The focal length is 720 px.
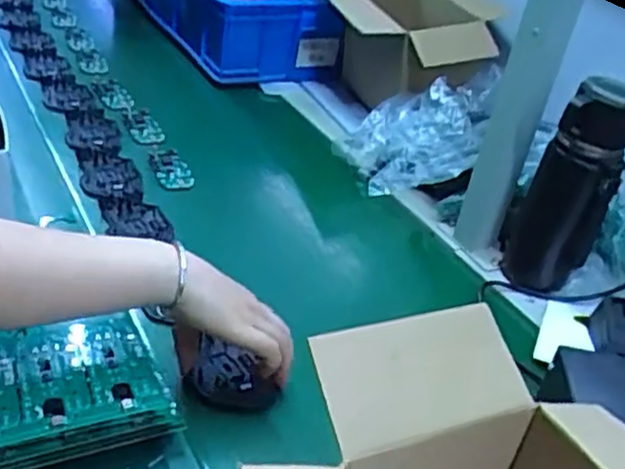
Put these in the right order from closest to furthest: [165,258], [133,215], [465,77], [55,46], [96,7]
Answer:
[165,258] → [133,215] → [465,77] → [55,46] → [96,7]

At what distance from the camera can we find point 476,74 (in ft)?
3.401

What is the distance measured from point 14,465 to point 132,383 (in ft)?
0.314

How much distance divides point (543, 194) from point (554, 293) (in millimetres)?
113

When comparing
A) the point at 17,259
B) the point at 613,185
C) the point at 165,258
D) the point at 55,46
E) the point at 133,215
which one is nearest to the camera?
the point at 17,259

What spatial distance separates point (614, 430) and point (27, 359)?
0.400m

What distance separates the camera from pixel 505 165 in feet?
2.798

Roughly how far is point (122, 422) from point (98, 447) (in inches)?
1.06

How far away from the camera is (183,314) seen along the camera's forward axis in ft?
1.834

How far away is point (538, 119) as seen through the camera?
2.669 ft

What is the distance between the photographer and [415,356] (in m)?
0.382

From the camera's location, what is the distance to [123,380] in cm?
53.0

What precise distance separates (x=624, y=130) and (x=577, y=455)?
17.53 inches

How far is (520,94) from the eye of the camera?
82.2 centimetres

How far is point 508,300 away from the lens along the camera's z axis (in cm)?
83.1

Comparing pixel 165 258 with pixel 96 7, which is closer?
pixel 165 258

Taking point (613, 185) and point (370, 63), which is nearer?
point (613, 185)

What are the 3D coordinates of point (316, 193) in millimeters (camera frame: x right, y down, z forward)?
(5, -58, 1024)

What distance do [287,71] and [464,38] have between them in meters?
0.350

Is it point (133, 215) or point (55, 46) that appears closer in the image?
point (133, 215)

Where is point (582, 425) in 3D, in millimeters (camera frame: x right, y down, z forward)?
(151, 107, 413)

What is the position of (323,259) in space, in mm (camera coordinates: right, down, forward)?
(14, 30, 867)

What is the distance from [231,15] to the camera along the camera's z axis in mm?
1223
